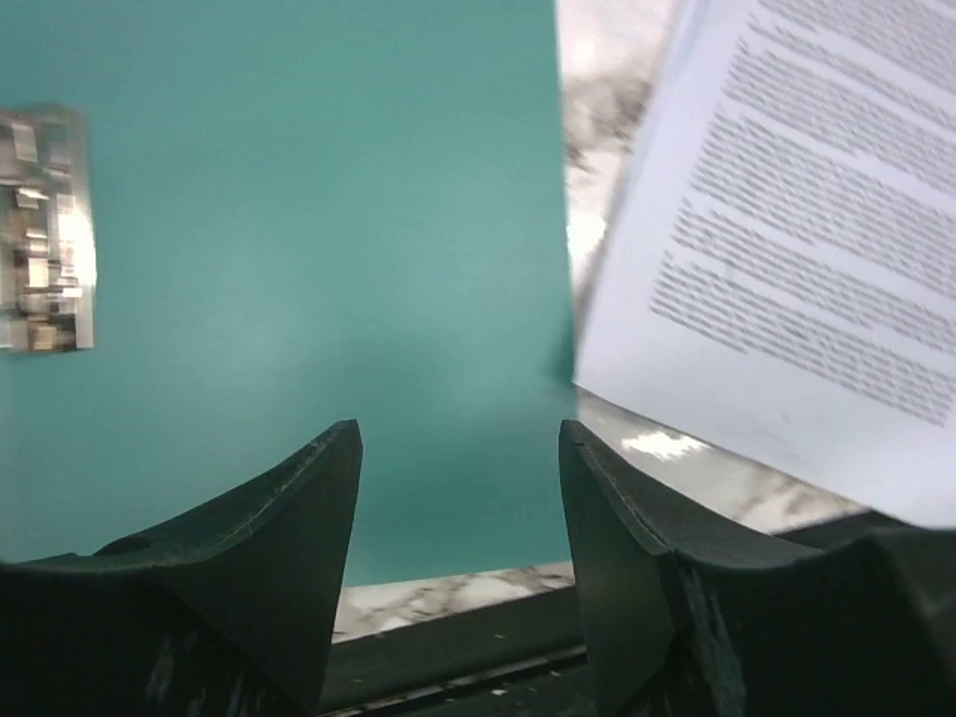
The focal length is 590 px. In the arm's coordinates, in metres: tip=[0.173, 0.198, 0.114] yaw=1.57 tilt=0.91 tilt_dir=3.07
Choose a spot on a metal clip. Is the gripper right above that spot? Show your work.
Metal clip: at (48, 253)
Spot straight below the gripper: (446, 416)
Gap right in the image ~ -0.159 m
Gap up in the image ~ 0.068 m
Image right, in the arm's axes = (cos(yaw), sin(yaw)) = (cos(1.57), sin(1.57)) = (0.001, 1.000)
Image up, in the arm's axes = (-sin(yaw), cos(yaw)) = (-1.000, 0.001)
Move = gap right * image right + gap up * image up = -0.159 * (0.001, 1.000) + 0.068 * (-1.000, 0.001) = (-0.068, -0.159) m
Goal = tip + move = (0.173, 0.198) + (-0.068, -0.159) = (0.105, 0.039) m
Distance to move = sqrt((-0.068)**2 + (-0.159)**2) = 0.173 m
Lined up (within 0.02 m)? 0.173 >= 0.02, so no
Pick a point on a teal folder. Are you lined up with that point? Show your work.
Teal folder: at (326, 175)
Spot straight below the gripper: (446, 416)
Gap right in the image ~ -0.049 m
Gap up in the image ~ 0.102 m
Image right, in the arm's axes = (cos(yaw), sin(yaw)) = (cos(1.57), sin(1.57)) = (0.001, 1.000)
Image up, in the arm's axes = (-sin(yaw), cos(yaw)) = (-1.000, 0.001)
Move = gap right * image right + gap up * image up = -0.049 * (0.001, 1.000) + 0.102 * (-1.000, 0.001) = (-0.102, -0.049) m
Goal = tip + move = (0.173, 0.198) + (-0.102, -0.049) = (0.071, 0.149) m
Distance to move = sqrt((-0.102)**2 + (-0.049)**2) = 0.113 m
Lined up (within 0.02 m)? 0.113 >= 0.02, so no
